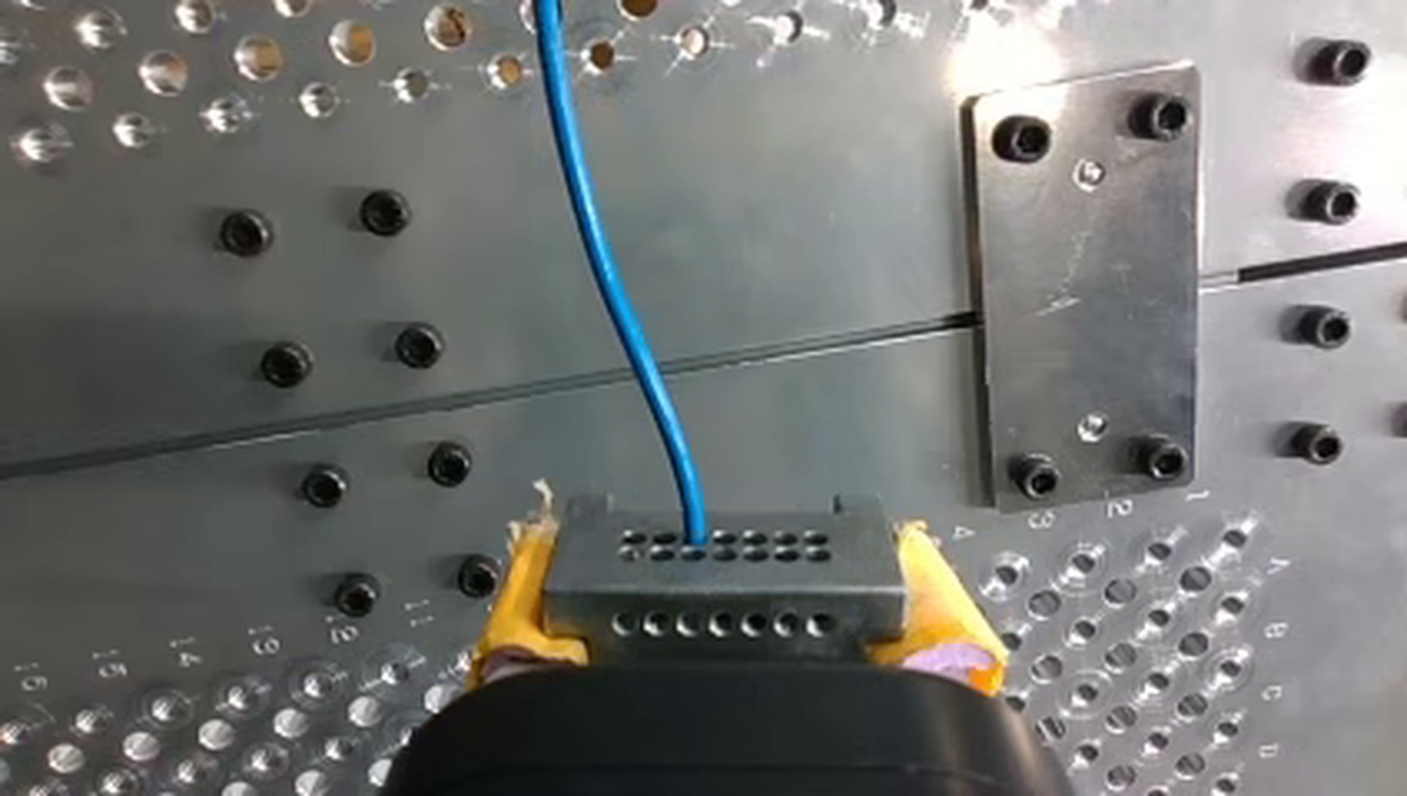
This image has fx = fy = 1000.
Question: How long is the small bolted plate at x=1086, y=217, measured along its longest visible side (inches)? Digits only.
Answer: 3.9

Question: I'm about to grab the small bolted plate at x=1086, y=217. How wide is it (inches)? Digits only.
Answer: 1.9

